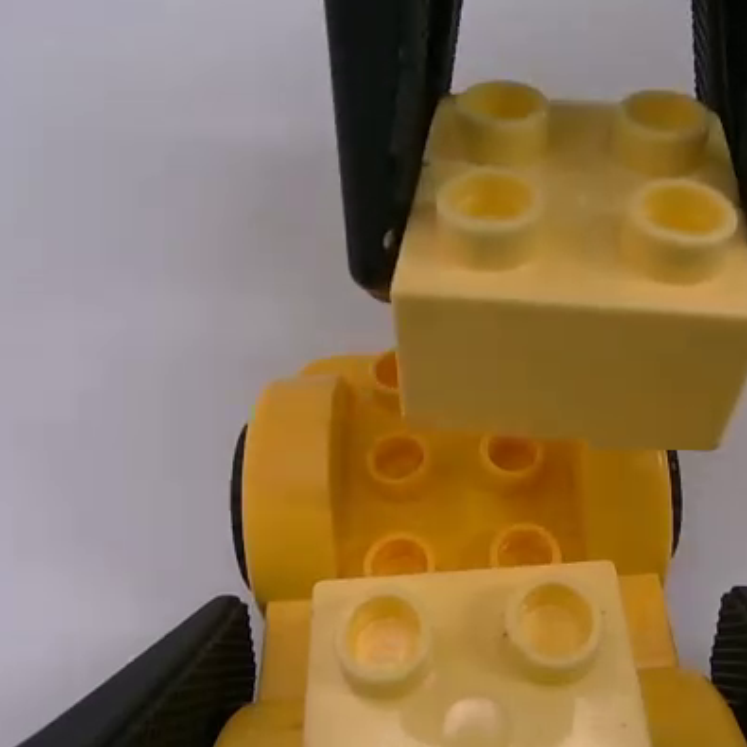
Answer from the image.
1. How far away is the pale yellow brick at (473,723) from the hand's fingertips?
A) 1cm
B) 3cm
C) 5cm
B
